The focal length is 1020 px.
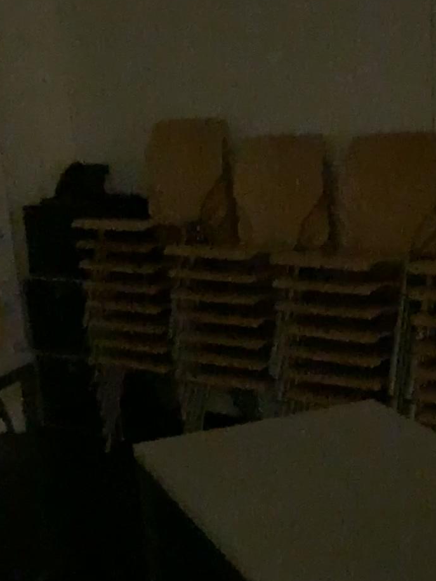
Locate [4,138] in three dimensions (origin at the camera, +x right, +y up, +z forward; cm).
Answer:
(-96, 69, 480)

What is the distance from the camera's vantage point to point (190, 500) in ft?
6.26

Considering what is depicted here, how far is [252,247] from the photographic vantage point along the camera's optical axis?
152 inches

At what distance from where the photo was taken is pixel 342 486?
187cm

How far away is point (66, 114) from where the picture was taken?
16.0 ft

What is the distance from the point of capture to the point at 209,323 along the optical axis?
152 inches

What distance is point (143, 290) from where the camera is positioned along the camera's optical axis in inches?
158

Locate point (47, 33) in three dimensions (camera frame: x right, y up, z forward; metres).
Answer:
(-0.77, 1.17, 4.82)

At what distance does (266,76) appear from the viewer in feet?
13.5

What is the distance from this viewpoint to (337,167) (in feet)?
12.6

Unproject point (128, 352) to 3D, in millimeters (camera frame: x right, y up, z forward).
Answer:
(-359, -253, 4157)

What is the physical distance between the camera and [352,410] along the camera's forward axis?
232cm

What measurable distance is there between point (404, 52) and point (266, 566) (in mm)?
2482
